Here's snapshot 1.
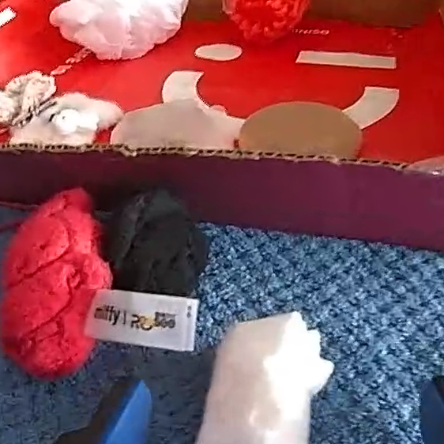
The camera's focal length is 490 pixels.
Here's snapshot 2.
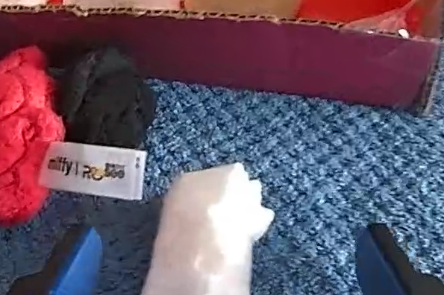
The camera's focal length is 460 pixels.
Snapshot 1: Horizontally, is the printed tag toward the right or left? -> left
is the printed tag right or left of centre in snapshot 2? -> left
